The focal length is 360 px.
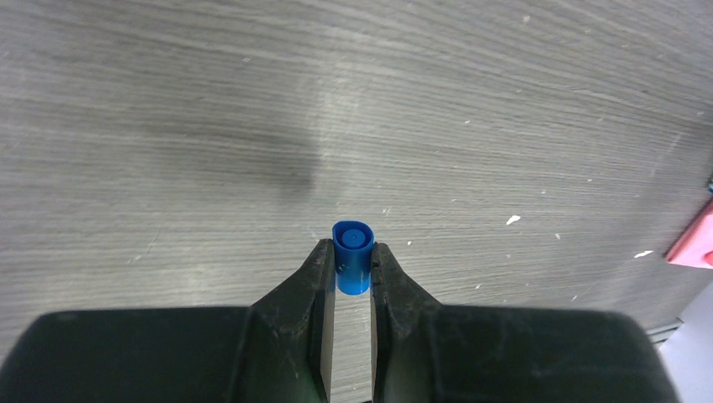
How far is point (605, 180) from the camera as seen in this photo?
10.63 inches

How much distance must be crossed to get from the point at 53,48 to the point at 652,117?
329 millimetres

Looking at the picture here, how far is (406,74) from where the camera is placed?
15.9 cm

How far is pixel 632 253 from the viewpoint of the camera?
366mm

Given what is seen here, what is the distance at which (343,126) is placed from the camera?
161 millimetres

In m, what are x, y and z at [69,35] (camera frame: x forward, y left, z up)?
(0.109, 0.087, 0.051)

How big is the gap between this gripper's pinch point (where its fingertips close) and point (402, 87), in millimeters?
74

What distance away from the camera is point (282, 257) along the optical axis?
0.19 metres

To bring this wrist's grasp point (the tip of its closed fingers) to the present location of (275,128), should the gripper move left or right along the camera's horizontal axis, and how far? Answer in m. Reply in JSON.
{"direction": "left", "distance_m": 0.031}

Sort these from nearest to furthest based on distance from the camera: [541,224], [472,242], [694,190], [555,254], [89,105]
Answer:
[89,105]
[472,242]
[541,224]
[555,254]
[694,190]

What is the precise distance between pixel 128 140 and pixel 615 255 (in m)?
0.41

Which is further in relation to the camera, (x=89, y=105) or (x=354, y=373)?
(x=354, y=373)

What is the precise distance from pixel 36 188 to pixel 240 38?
0.295 feet

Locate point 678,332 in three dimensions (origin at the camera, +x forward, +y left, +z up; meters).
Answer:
(0.606, -0.544, -0.218)

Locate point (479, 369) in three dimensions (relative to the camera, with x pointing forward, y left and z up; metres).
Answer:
(0.031, -0.010, -0.014)

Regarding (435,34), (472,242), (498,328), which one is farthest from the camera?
(472,242)

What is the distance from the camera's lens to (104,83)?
0.12 meters

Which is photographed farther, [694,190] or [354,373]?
[694,190]

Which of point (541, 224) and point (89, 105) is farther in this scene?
point (541, 224)

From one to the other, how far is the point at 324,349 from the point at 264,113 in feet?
0.32

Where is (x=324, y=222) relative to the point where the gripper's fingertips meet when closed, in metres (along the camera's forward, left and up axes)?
(0.038, 0.014, 0.008)

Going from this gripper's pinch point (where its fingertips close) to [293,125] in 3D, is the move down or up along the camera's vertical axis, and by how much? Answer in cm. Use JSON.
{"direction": "up", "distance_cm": 5.1}

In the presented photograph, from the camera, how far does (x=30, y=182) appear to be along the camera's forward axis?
126 mm

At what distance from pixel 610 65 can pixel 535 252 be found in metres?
0.14

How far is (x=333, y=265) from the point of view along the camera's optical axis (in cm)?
12.5

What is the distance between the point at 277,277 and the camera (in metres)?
0.20

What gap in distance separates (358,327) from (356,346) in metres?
0.02
